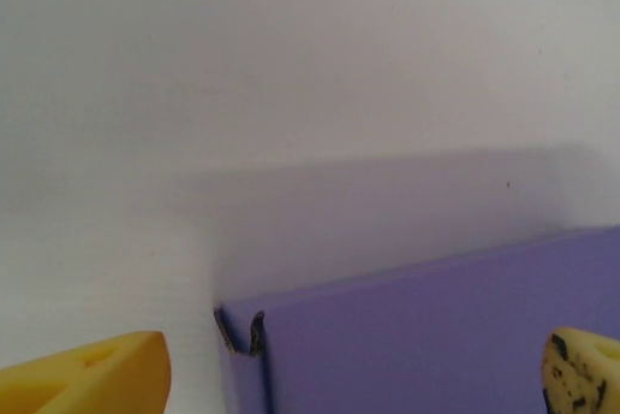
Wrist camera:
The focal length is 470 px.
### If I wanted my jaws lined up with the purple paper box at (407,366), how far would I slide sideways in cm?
right: 1.5

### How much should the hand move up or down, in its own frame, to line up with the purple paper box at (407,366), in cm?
down: 3.6

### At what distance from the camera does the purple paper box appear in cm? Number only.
13.5

